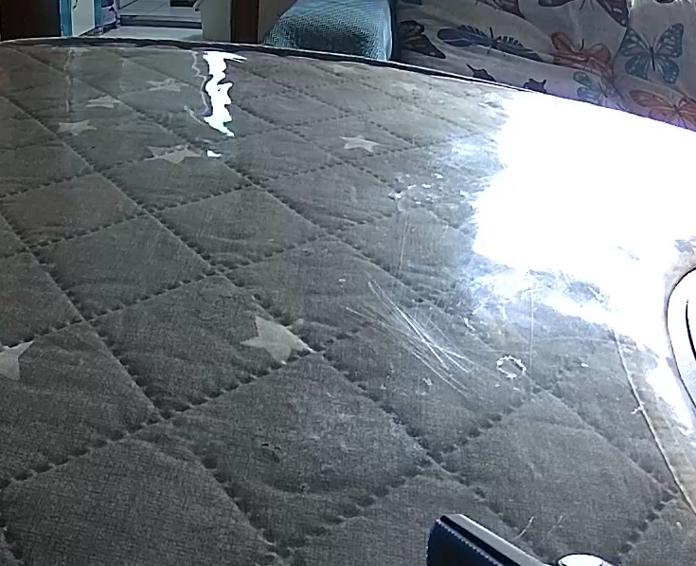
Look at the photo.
The table at pixel (x=103, y=299) is farther from the camera than the surface at (x=193, y=399) by thirty-five millimetres.
The distance between the lens and the surface at (x=247, y=313) is two hundred twenty-six millimetres.
Between the surface at (x=204, y=69) and the surface at (x=89, y=208), the more distant from the lens is the surface at (x=204, y=69).
Along the camera's viewing axis, the surface at (x=259, y=476) is one hundred sixty-eight millimetres out.
